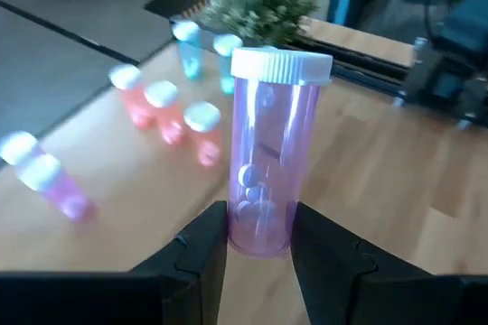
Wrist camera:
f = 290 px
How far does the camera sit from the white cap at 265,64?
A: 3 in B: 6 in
A

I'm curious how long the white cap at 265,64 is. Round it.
1 in.

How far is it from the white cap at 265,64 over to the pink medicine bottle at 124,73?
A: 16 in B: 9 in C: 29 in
B

